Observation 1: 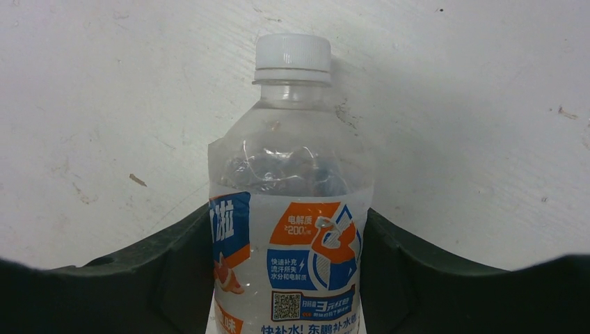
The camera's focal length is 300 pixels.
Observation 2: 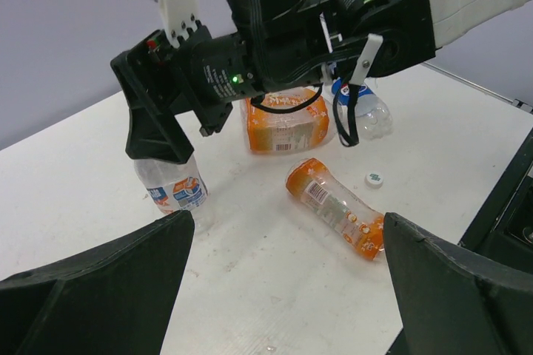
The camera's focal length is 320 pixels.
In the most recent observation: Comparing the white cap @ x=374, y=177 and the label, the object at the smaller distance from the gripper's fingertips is the label.
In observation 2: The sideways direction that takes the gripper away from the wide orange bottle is left.
